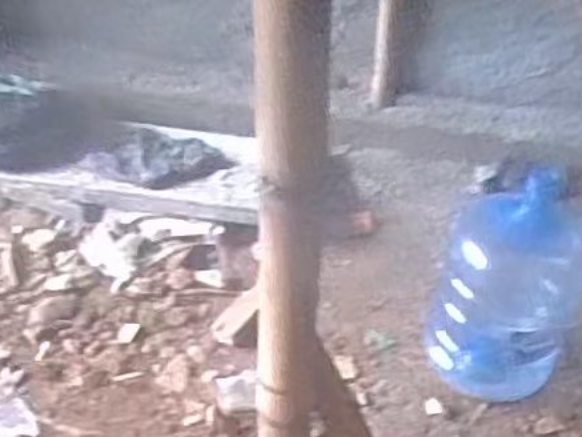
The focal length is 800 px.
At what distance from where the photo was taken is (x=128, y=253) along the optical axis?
82.37 inches

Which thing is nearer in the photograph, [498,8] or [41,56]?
[498,8]

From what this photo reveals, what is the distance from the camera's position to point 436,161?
2.299 metres

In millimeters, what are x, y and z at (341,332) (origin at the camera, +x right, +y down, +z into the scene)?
(118, 265, 1868)

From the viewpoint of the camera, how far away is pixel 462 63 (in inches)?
89.56

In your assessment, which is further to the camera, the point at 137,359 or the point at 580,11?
the point at 580,11

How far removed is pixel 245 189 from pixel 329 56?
45.9 centimetres

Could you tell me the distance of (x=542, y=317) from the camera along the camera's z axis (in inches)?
60.17

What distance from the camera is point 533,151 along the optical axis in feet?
7.418

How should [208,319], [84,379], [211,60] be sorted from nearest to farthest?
[84,379] < [208,319] < [211,60]

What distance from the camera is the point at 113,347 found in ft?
5.958

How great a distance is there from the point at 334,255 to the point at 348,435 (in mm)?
597

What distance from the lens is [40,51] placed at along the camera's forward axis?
2474mm

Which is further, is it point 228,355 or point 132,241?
point 132,241

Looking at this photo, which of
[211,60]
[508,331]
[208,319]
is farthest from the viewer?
[211,60]

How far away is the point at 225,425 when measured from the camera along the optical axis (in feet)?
5.366

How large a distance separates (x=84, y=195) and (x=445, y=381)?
1.073m

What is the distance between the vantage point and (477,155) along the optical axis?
89.93 inches

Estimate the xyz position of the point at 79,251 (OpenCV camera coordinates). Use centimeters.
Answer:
(-55.3, 8.5, 211.8)

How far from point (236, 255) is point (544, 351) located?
818 mm

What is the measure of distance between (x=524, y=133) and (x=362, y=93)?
48.2cm

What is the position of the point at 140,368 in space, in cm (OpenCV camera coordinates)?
(-32.9, 32.8, 177.0)

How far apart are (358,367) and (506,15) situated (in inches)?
42.80
